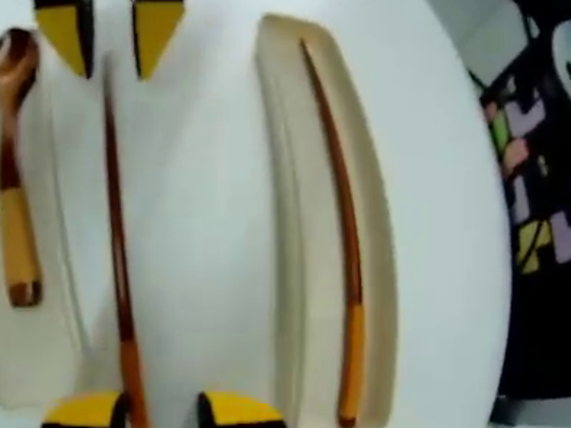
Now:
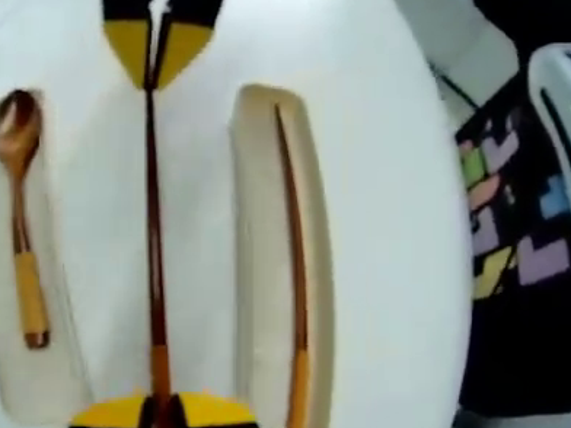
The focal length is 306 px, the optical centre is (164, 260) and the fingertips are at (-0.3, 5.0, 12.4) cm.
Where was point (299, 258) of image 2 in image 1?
[346, 200]
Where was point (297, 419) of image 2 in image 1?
[352, 396]
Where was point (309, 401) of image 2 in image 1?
[366, 371]
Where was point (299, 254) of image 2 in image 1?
[346, 196]
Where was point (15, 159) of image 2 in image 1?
[7, 92]
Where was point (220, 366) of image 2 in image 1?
[257, 342]
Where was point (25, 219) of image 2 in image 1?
[15, 154]
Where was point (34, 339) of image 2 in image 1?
[21, 295]
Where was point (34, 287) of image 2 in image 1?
[22, 228]
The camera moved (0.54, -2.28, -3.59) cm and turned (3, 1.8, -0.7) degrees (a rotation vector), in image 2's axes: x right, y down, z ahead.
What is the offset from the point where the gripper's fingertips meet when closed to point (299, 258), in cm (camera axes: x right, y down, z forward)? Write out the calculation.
Same point in image 1: (346, 200)
Lens distortion: too large to triangulate
Depth by eye ~ 16.9 cm
Right of the camera ~ 8.0 cm
Down from the camera ~ -0.2 cm
From the fingertips = (right, down, depth) - fingertips = (8.0, -0.2, 16.9) - (-0.3, 5.0, 12.4) = (8.3, -5.2, 4.5) cm
Between the fingers? no
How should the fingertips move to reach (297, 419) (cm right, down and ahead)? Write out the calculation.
Same point in image 1: (352, 396)
Lens distortion: too large to triangulate
Depth by eye ~ 14.4 cm
Right of the camera ~ 7.6 cm
Down from the camera ~ 9.0 cm
From the fingertips = (right, down, depth) - fingertips = (7.6, 9.0, 14.4) - (-0.3, 5.0, 12.4) = (7.9, 4.0, 2.0) cm
Between the fingers? no
